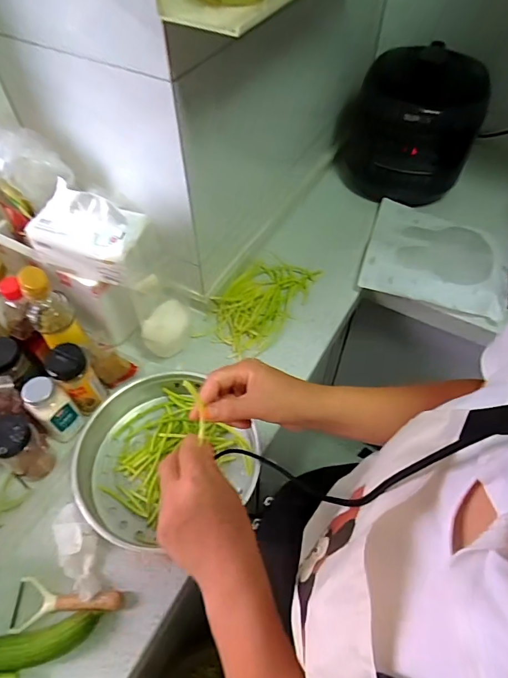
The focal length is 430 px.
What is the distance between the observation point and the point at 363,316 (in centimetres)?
99.0

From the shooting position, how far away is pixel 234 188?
1145 mm

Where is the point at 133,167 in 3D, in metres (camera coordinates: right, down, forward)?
(-0.195, -0.278, 0.693)

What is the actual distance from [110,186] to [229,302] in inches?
11.33

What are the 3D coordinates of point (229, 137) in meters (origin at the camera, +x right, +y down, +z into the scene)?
(-0.057, -0.468, 0.989)

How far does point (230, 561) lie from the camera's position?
0.33m

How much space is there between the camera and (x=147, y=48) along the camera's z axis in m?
0.49

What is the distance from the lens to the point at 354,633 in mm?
245

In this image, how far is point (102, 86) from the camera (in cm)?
57.6

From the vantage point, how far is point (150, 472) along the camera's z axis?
0.62 meters

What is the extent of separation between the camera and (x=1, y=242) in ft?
2.34

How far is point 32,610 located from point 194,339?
451mm

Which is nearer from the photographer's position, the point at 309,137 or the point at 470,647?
the point at 470,647

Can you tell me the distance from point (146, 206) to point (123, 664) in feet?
2.20

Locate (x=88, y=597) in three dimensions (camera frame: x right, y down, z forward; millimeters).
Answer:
(-205, 320, 527)

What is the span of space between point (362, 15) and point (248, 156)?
383 millimetres

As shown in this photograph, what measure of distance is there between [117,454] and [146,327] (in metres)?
0.21

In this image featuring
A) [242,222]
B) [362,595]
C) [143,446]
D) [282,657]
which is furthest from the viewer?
[242,222]

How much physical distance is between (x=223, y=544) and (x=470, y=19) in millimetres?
1137

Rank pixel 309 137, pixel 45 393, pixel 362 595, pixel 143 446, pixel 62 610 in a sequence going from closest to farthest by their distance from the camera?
pixel 362 595 < pixel 62 610 < pixel 45 393 < pixel 143 446 < pixel 309 137

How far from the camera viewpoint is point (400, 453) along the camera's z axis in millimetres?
325

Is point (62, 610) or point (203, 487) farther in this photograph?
point (62, 610)

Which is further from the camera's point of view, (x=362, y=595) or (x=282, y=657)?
(x=282, y=657)
